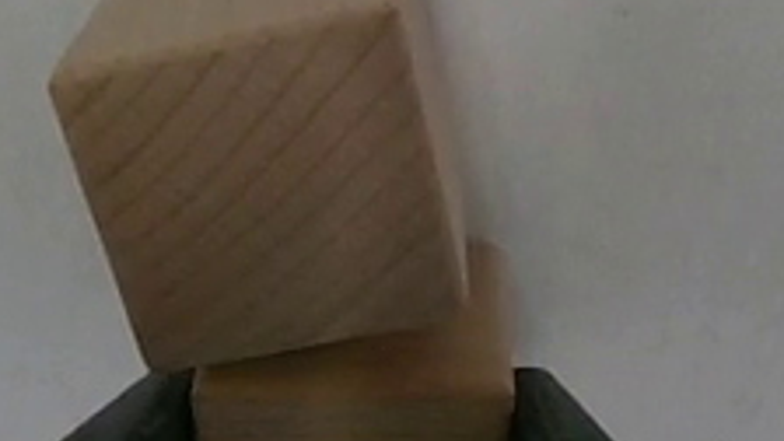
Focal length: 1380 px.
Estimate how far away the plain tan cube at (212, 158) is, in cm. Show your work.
Actual size ≈ 3.1 cm
Edges: (81, 185), (445, 112)
Apparent size = √((445 − 81)² + (185 − 112)²) = 371 px
Depth = focal length × actual size ÷ apparent size = 1380 × 3.1 ÷ 371 = 11.5 cm
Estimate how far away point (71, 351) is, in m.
0.16
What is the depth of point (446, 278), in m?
0.12
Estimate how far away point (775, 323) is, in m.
0.15
